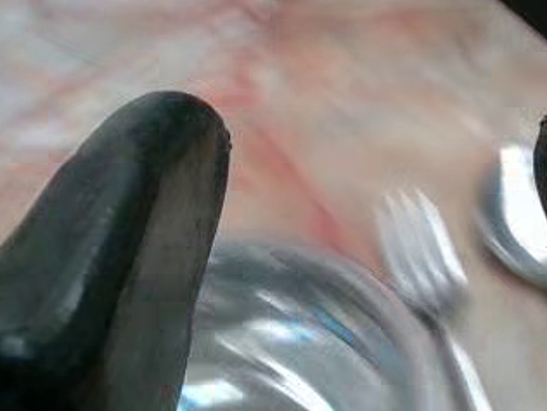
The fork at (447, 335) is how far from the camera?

~224 mm

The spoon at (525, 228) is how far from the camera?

~236 mm

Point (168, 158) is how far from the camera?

~77 mm

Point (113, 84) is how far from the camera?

~499 mm

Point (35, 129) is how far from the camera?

~464 mm

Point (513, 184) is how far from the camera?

~249 mm

